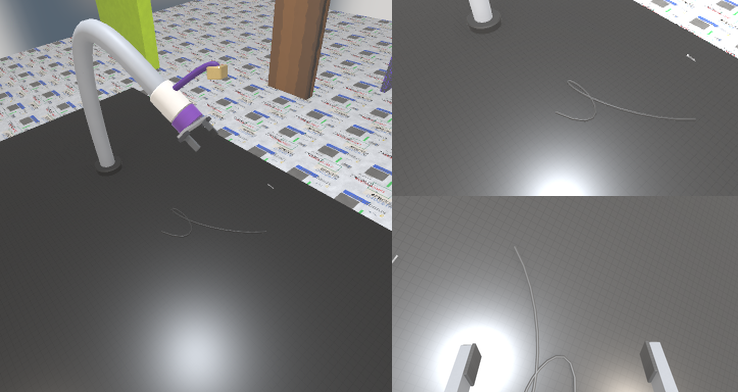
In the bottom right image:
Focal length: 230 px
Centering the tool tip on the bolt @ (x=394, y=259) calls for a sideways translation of 24.3 cm left.
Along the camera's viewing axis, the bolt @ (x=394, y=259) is 34.0 cm out.
